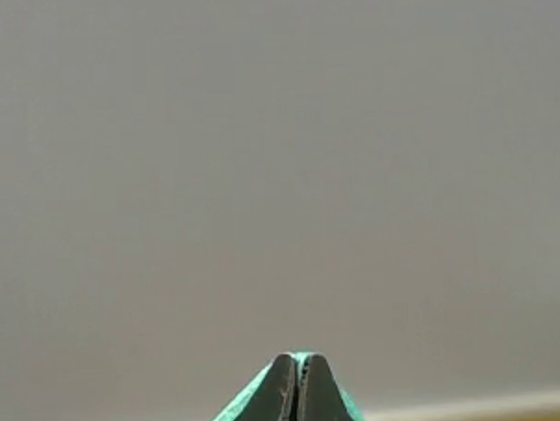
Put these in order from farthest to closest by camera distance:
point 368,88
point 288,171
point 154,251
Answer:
1. point 154,251
2. point 288,171
3. point 368,88

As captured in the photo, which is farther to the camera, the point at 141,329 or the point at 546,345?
the point at 141,329

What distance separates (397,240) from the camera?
72.4 centimetres

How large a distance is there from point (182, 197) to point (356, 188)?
0.582 feet

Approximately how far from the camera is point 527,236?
69.2cm

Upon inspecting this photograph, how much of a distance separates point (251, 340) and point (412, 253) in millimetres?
225

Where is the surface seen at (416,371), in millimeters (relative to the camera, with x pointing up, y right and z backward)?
(-184, 156, -812)

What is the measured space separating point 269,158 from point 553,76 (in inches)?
10.42

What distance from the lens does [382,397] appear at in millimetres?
843

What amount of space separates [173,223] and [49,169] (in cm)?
13.5

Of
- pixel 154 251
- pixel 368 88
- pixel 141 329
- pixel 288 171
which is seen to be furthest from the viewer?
pixel 141 329

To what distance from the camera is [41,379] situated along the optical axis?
94.3cm

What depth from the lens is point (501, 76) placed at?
61.6 cm

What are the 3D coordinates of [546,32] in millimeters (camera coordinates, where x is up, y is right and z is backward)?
(144, 216, -589)

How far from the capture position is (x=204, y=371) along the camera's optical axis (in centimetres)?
87.7

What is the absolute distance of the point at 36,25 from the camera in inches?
26.57

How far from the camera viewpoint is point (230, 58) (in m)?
0.657

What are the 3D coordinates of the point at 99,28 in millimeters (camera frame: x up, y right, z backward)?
(158, -157, -665)

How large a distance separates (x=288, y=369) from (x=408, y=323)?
2.176 feet

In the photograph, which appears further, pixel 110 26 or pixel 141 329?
pixel 141 329

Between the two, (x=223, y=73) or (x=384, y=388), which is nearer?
(x=223, y=73)

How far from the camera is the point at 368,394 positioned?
846 mm

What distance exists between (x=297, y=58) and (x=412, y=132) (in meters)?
0.121
